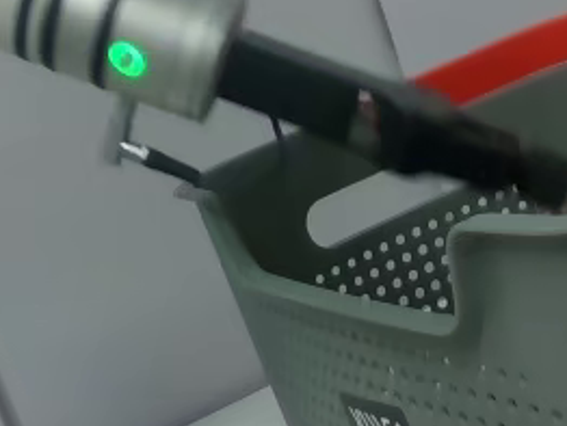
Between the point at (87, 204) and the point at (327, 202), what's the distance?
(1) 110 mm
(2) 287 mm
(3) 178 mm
3
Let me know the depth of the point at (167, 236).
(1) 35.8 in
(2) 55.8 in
1
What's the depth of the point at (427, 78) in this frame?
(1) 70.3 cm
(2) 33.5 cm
1
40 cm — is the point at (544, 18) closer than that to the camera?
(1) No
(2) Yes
1
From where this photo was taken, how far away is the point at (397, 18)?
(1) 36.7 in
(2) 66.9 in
1
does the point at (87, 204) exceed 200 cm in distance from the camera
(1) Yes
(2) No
2
